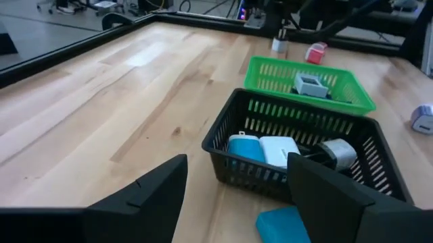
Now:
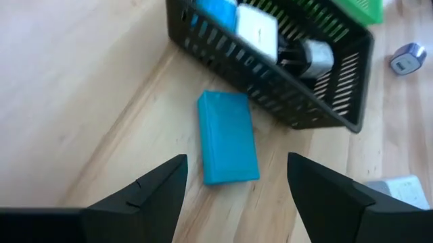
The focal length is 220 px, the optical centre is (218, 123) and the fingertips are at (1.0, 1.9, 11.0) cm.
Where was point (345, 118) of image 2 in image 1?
[394, 197]
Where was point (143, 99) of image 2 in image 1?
[212, 237]
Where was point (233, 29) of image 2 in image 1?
[262, 159]
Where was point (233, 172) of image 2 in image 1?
out of view
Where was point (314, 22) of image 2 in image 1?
[322, 127]
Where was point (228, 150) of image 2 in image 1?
out of view
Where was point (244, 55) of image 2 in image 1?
[279, 175]
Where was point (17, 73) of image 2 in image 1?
out of view
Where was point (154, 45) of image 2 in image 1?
[207, 188]
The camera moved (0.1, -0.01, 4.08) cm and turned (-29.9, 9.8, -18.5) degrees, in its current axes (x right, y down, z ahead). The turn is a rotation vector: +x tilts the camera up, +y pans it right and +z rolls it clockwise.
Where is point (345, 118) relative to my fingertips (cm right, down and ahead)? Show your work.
Match in image 1: (394, 197)
Lens distortion: small
With the camera's turn undone = (394, 197) rotated by (29.9, -9.8, 18.5) degrees = (319, 117)
Parallax in x = 319 - 345 = -26 px
Pixels from centre = 319 - 218 = 101 px
Depth = (focal length · move right - pixels from centre · move ahead) / parallax = (220 · 0.1 - 101 · 4.08) / (-26) = (22 - 412.08) / (-26) = -390.08 / (-26) = 15.0 cm
Right of the camera ≈ 8.8 cm
Down from the camera ≈ -0.4 cm
Offset = (right, down, depth) - fingertips = (8.8, -0.4, 15.0) - (1.0, 1.9, 11.0) = (7.8, -2.3, 4.0) cm
Would the fingertips close on that exact spot? no
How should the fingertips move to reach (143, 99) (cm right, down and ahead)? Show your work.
Match in image 1: (212, 237)
Lens distortion: small
With the camera's turn undone = (212, 237) rotated by (29.9, -9.8, 18.5) degrees = (161, 103)
Parallax in x = 161 - 143 = 18 px
Pixels from centre = 161 - 218 = -57 px
Depth = (focal length · move right - pixels from centre · move ahead) / parallax = (220 · 0.1 - (-57) · 4.08) / 18 = (22 - (-232.56)) / 18 = 254.56 / 18 = 14.1 cm
Right of the camera = (x - centre x) · depth / focal length = (143 - 218) · 14.1 / 220 = -4.8 cm
Down from the camera = (y - centre y) · depth / focal length = (99 - 123) · 14.1 / 220 = -1.5 cm
Offset = (right, down, depth) - fingertips = (-4.8, -1.5, 14.1) - (1.0, 1.9, 11.0) = (-5.8, -3.4, 3.1) cm
Would the fingertips close on that exact spot? no
